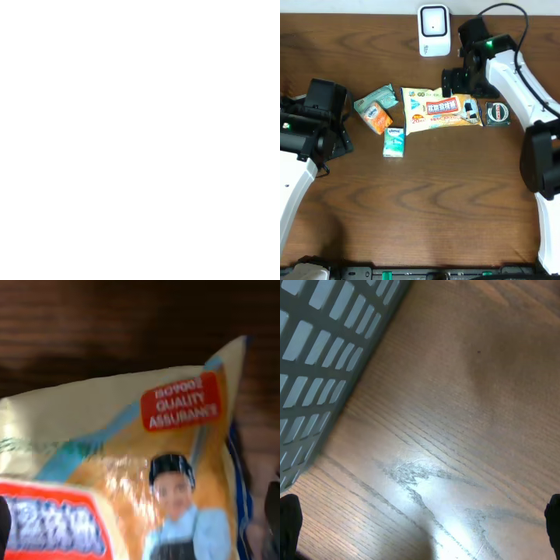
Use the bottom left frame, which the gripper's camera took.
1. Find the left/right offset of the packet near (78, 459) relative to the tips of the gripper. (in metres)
Estimate: 0.020 metres left.
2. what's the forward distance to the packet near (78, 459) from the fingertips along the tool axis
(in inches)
0.4 inches more.
